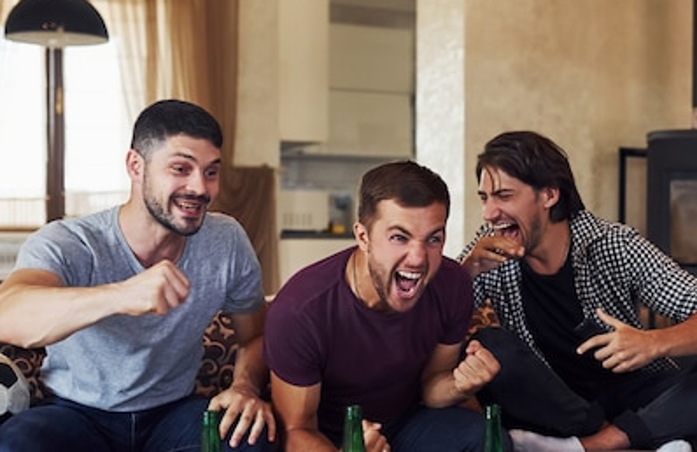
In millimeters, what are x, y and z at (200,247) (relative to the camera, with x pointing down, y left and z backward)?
(49, 328, -2474)

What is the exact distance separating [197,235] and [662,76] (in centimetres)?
419

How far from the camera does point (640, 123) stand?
5960 millimetres

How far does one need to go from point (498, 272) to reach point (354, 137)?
5.60 meters

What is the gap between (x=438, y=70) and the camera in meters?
5.73

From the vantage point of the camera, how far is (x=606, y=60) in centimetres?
591

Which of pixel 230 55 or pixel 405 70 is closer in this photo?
pixel 230 55

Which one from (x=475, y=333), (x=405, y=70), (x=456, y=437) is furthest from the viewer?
(x=405, y=70)

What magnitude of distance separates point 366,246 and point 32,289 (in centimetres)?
64

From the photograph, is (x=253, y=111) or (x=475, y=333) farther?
(x=253, y=111)

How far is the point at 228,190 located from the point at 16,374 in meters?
4.46

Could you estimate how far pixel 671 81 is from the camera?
238 inches

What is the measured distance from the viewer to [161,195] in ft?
7.79

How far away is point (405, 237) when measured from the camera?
215 centimetres

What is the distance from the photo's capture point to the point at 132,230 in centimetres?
244

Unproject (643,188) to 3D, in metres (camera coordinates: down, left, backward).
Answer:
(-0.21, -1.62, -5.97)

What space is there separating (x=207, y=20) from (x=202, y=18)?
0.03 meters

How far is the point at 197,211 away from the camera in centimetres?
238

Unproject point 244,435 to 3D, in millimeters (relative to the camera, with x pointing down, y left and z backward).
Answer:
(422, 210, -2222)

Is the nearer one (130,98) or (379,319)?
(379,319)

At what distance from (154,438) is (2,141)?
441cm

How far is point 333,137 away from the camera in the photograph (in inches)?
325

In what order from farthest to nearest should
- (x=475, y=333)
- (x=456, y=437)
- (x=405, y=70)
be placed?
(x=405, y=70) → (x=475, y=333) → (x=456, y=437)
